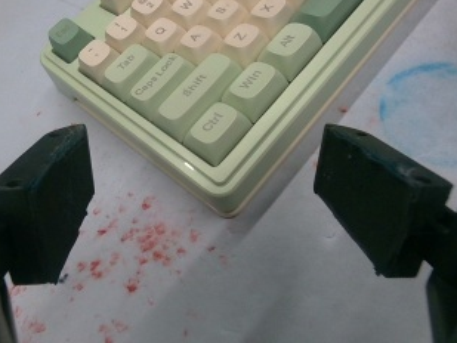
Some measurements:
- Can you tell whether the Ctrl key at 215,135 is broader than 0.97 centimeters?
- yes
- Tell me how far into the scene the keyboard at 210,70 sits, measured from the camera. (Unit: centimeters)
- 13.3 centimeters
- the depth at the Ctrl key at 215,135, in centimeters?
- 11.9 centimeters
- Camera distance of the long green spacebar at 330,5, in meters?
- 0.131 meters
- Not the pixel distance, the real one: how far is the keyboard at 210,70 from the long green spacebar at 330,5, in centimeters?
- 5.6 centimeters
